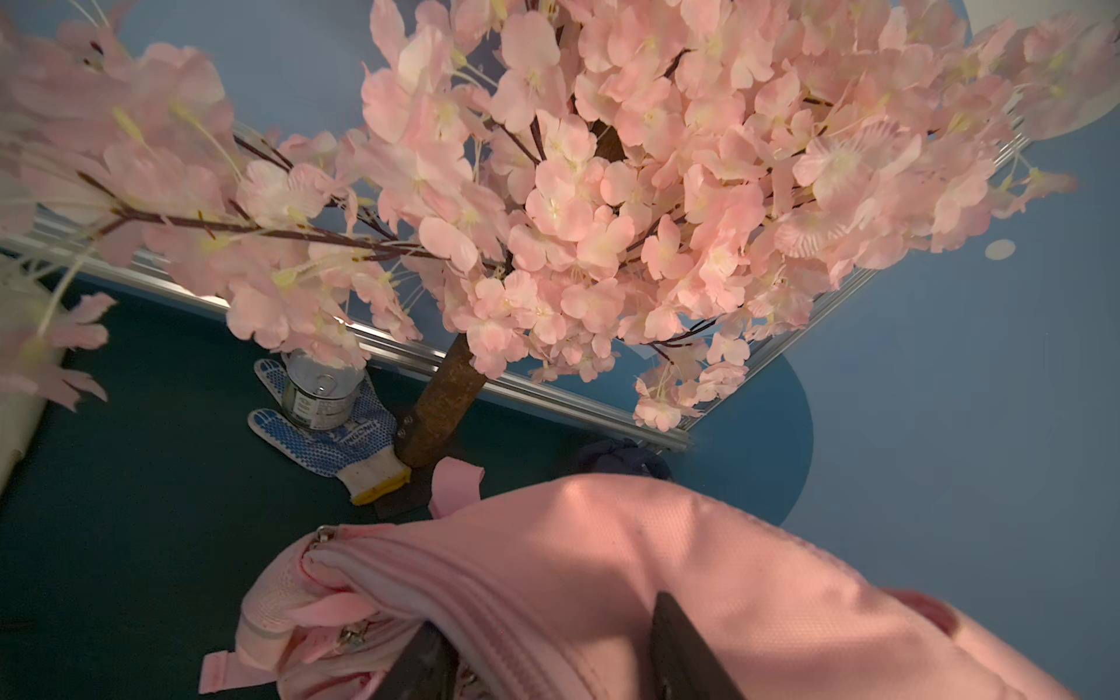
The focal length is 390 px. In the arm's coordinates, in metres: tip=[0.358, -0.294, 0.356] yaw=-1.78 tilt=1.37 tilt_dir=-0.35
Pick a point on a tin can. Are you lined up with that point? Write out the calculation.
Tin can: at (321, 392)
Going straight down, the gripper lands at: (554, 591)
Gap right in the image ≈ -0.098 m
Gap up in the image ≈ 0.252 m
Image right, in the arm's axes = (cos(yaw), sin(yaw)) = (cos(-1.78), sin(-1.78)) = (-0.208, -0.978)
Image up, in the arm's axes = (-sin(yaw), cos(yaw)) = (0.978, -0.208)
Move = gap right × image right + gap up × image up = -0.098 × (-0.208, -0.978) + 0.252 × (0.978, -0.208) = (0.267, 0.043) m
Goal = tip + move = (0.358, -0.294) + (0.267, 0.043) = (0.625, -0.251) m
Distance to move = √(0.267² + 0.043²) = 0.270 m
Lined up (within 0.02 m)? 0.270 ≥ 0.02, so no
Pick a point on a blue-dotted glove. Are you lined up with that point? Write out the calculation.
Blue-dotted glove: at (347, 453)
Going straight down, the gripper lands at: (554, 591)
Gap right in the image ≈ -0.049 m
Gap up in the image ≈ 0.230 m
Image right, in the arm's axes = (cos(yaw), sin(yaw)) = (cos(-1.78), sin(-1.78)) = (-0.208, -0.978)
Image up, in the arm's axes = (-sin(yaw), cos(yaw)) = (0.978, -0.208)
Move = gap right × image right + gap up × image up = -0.049 × (-0.208, -0.978) + 0.230 × (0.978, -0.208) = (0.235, 0.000) m
Goal = tip + move = (0.358, -0.294) + (0.235, 0.000) = (0.593, -0.294) m
Distance to move = √(0.235² + 0.000²) = 0.235 m
Lined up (within 0.02 m)? 0.235 ≥ 0.02, so no
